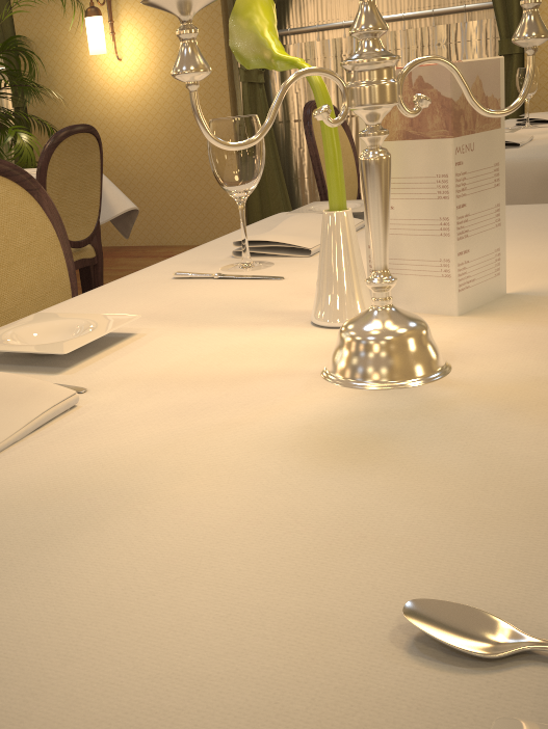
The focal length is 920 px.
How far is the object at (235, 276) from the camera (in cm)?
137.5
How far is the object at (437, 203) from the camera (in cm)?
103.7
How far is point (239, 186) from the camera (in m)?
1.374
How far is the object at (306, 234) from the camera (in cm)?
161.3
